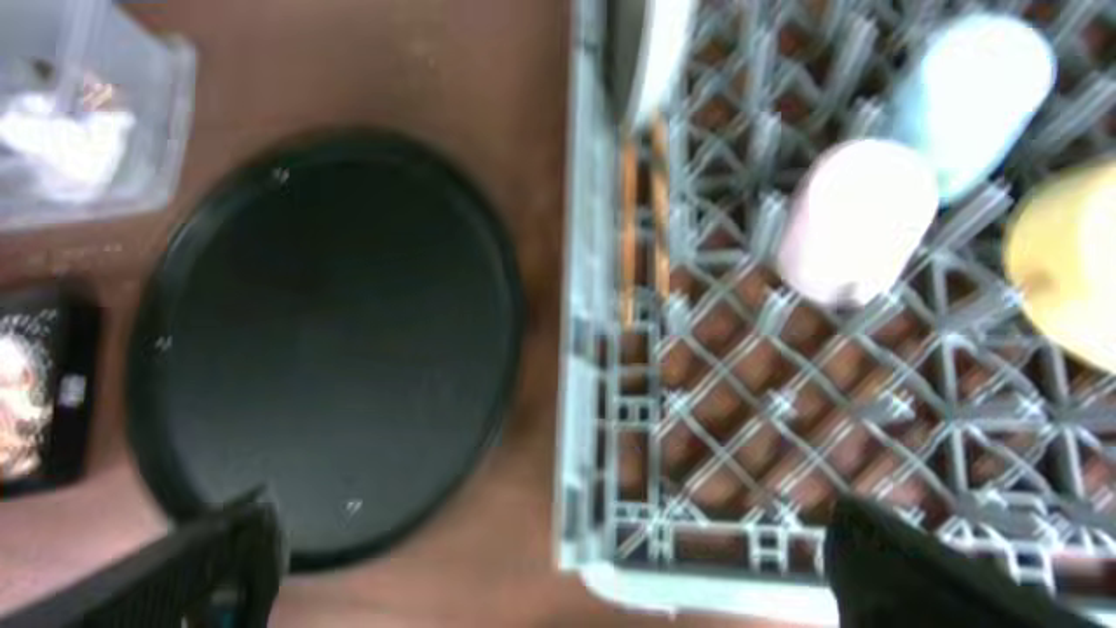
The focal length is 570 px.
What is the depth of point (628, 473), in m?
0.376
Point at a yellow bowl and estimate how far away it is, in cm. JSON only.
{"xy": [1073, 245], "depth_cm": 27.1}
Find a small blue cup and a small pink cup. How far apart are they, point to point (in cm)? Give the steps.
Small blue cup: pixel (973, 86), depth ≈ 27.7 cm
Small pink cup: pixel (858, 220), depth ≈ 27.7 cm
Difference in the image plane ≈ 8.8 cm
Depth difference = 27.7 - 27.7 = 0.0 cm
Distance = √(difference in the image plane² + depth difference²) = √(8.8² + 0.0²) = 8.8 cm
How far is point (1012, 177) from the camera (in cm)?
34.7
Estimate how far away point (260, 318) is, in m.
0.484
